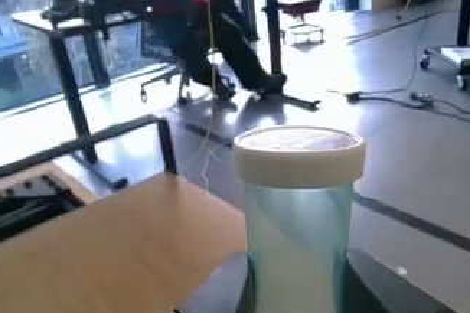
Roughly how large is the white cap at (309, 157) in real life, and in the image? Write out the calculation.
Actual size ≈ 2.3 cm
Opposite edges: (235, 157), (364, 157)
Size in pixels = 364 − 235 = 129 px
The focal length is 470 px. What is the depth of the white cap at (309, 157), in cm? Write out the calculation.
Distance from the camera = focal length × actual size / size in pixels = 470 × 2.3 / 129 = 8.4 cm
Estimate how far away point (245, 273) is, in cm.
9.2
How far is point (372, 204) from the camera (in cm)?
198.7
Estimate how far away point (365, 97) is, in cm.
302.0
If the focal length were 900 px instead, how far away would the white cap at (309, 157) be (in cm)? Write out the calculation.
Distance from the camera = focal length × actual size / size in pixels = 900 × 2.3 / 129 = 16.0 cm
